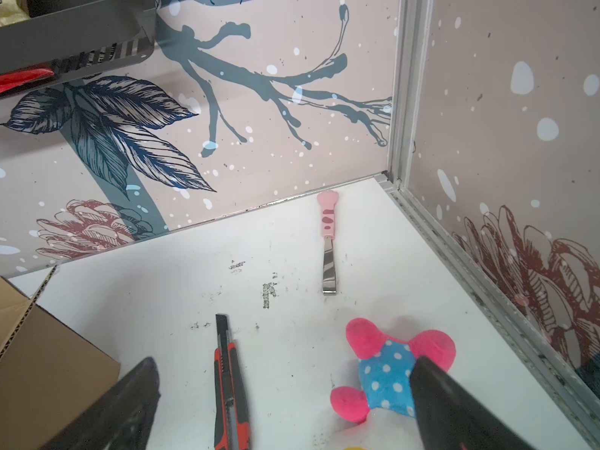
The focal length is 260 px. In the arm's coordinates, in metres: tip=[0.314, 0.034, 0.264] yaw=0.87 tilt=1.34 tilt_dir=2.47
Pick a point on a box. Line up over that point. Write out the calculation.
Box: at (13, 374)
Going straight down, the gripper lands: below the image
Error right in the image ≈ -0.259 m
Error up in the image ≈ 0.055 m
Image right, in the arm's axes = (cos(yaw), sin(yaw)) = (cos(0.87), sin(0.87)) = (0.645, 0.764)
Image up, in the arm's axes = (-sin(yaw), cos(yaw)) = (-0.764, 0.645)
Move = error right * image right + error up * image up = -0.259 * (0.645, 0.764) + 0.055 * (-0.764, 0.645) = (-0.209, -0.162) m
Goal = tip + move = (0.314, 0.034) + (-0.209, -0.162) = (0.105, -0.128) m
Distance to move = sqrt((-0.209)^2 + (-0.162)^2) = 0.264 m
Lined up to begin with (within 0.02 m)? 0.264 >= 0.02, so no
